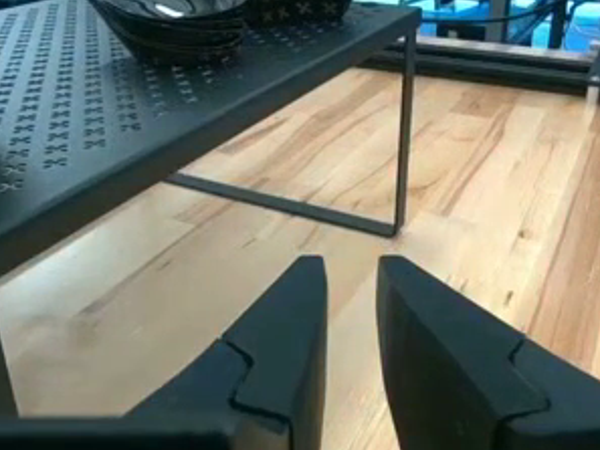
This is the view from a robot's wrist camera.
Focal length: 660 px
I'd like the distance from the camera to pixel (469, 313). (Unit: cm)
8
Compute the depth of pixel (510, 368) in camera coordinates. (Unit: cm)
7
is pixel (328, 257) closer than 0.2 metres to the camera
Nope
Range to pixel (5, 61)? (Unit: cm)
28
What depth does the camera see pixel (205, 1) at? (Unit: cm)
28
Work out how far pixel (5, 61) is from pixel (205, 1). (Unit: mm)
92
